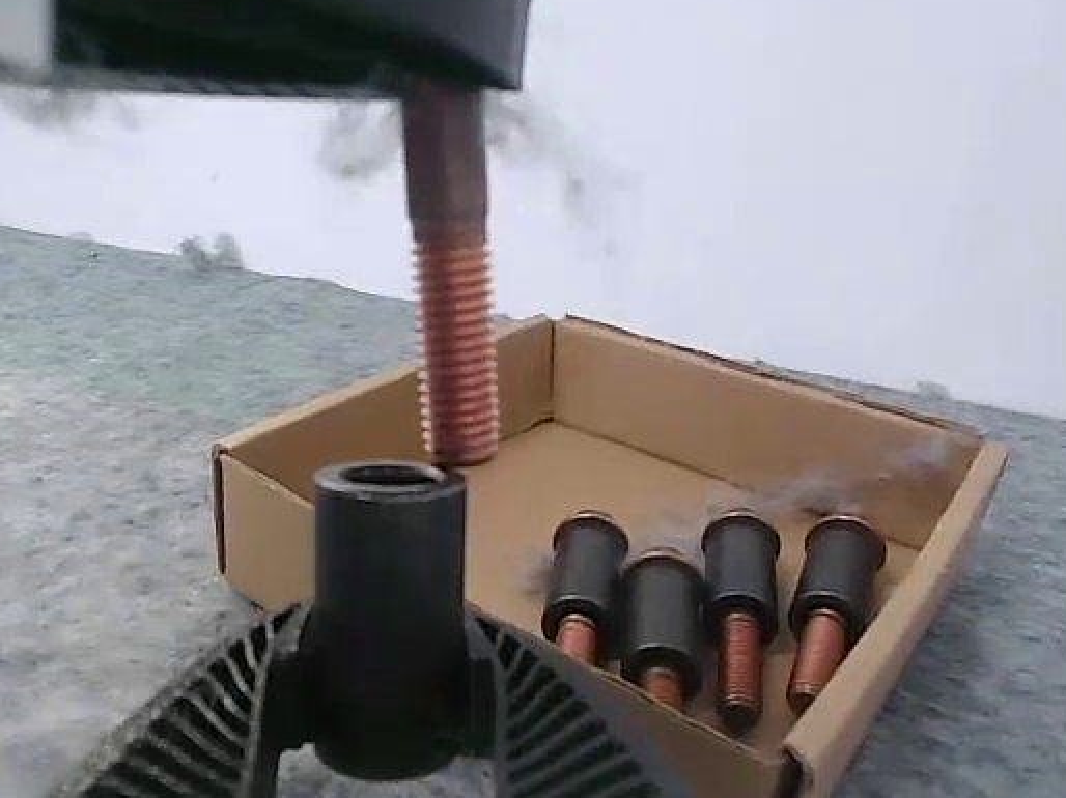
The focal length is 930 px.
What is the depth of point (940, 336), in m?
0.378
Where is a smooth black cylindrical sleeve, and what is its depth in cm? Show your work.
Position in the image: (386, 595)
Edge pixels: (379, 463), (388, 780)
Size in pixels = sqrt((388 - 379)^2 + (780 - 463)^2) = 317 px
Actual size ≈ 3.8 cm
Distance from the camera = focal length * actual size / size in pixels = 930 * 3.8 / 317 = 11.1 cm
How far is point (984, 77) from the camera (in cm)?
33.8
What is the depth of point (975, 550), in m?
0.285
